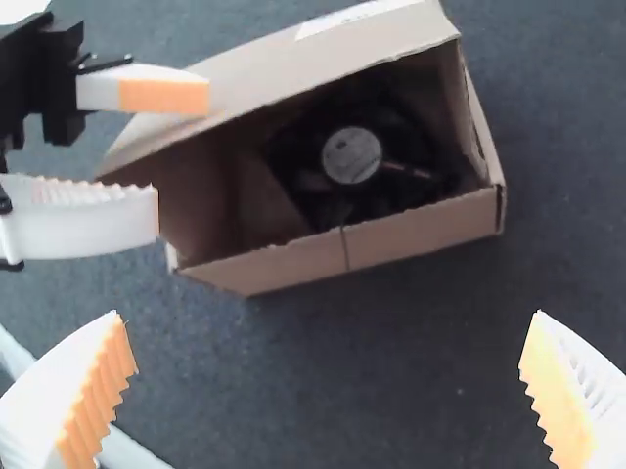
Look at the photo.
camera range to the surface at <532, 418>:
28.1 centimetres
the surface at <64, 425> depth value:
8.8 centimetres
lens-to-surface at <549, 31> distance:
33.9 centimetres
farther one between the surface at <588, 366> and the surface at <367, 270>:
The surface at <367, 270>
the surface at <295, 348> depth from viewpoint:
33.7 centimetres
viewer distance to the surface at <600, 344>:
27.8 centimetres
